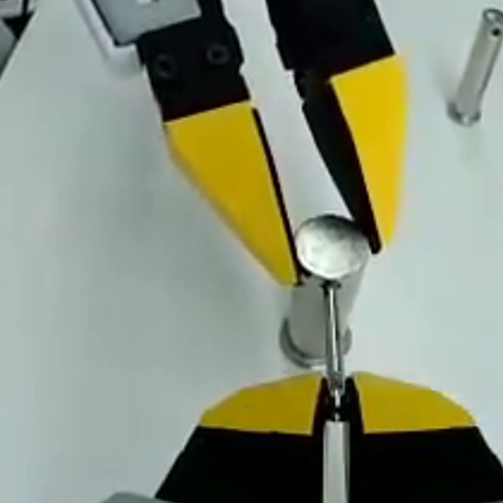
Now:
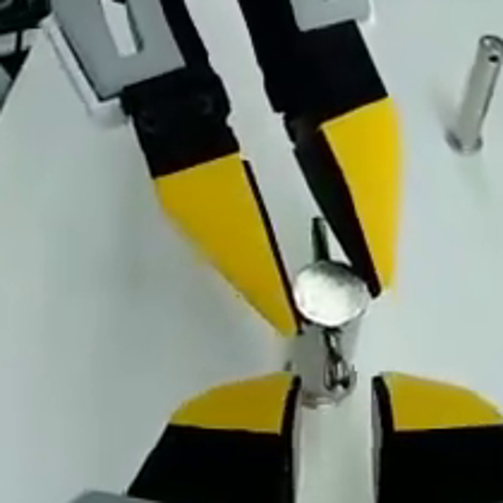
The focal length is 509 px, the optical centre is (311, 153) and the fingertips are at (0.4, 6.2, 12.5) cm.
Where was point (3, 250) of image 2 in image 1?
[2, 205]
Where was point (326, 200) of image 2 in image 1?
[331, 153]
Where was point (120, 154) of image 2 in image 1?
[123, 115]
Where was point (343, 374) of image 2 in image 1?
[341, 329]
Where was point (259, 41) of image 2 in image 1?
[272, 1]
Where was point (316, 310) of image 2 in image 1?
[317, 262]
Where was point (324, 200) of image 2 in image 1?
[329, 153]
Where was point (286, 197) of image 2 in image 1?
[292, 148]
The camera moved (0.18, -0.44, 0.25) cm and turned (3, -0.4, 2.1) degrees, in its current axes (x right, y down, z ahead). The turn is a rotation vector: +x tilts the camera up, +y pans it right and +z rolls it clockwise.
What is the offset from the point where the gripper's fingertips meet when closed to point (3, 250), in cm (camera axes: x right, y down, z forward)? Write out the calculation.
In image 1: (2, 205)
Lens distortion: too large to triangulate
Depth by eye: about 19.9 cm
Right of the camera: about -14.1 cm
Down from the camera: about 4.5 cm
From the fingertips = (right, down, depth) - fingertips = (-14.1, 4.5, 19.9) - (0.4, 6.2, 12.5) = (-14.5, -1.7, 7.4) cm
If I closed now, would that point be between the fingertips? no
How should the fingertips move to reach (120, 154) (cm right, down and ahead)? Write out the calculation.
In image 1: (123, 115)
Lens distortion: small
With the camera's turn undone = (123, 115) rotated by (-3, 0.4, -2.1) degrees = (127, 149)
Shift in x = 127 - 120 = 7 px, too small to triangulate
Depth by eye: about 24.6 cm
Right of the camera: about -9.7 cm
Down from the camera: about 0.1 cm
From the fingertips = (right, down, depth) - fingertips = (-9.7, 0.1, 24.6) - (0.4, 6.2, 12.5) = (-10.1, -6.1, 12.1) cm
If I closed now, would that point be between the fingertips? no
